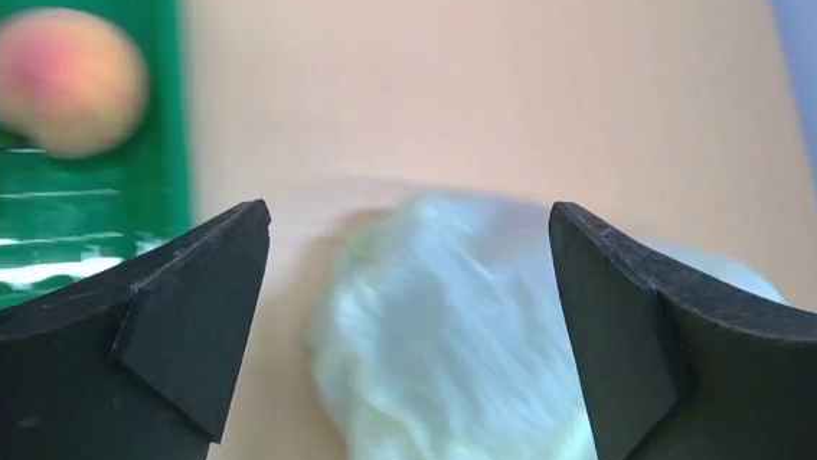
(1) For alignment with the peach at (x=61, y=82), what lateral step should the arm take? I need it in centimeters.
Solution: left 17.4cm
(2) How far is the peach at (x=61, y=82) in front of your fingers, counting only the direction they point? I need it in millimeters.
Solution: ~117mm
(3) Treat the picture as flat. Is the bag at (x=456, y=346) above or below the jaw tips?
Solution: below
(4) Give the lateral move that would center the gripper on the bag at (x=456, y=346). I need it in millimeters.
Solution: right 19mm
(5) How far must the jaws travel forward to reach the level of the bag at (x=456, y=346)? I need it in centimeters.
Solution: ~2.3cm
